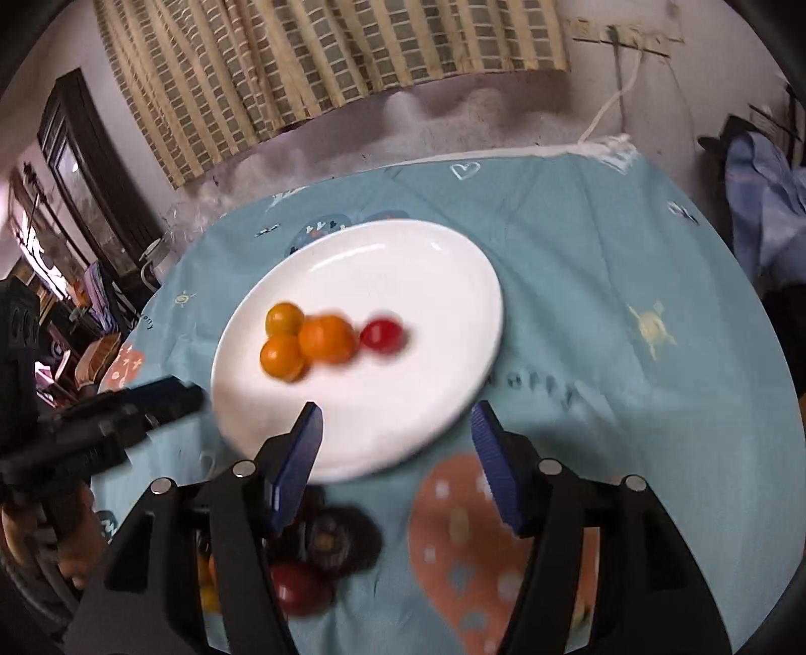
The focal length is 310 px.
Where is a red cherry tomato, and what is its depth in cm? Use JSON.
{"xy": [384, 335], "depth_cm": 21.6}
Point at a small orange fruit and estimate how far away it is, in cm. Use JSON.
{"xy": [328, 339], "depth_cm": 21.6}
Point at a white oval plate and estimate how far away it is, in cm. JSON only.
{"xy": [426, 273], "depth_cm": 26.8}
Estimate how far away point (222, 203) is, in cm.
109.1
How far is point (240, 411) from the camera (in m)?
0.226
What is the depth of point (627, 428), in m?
0.140
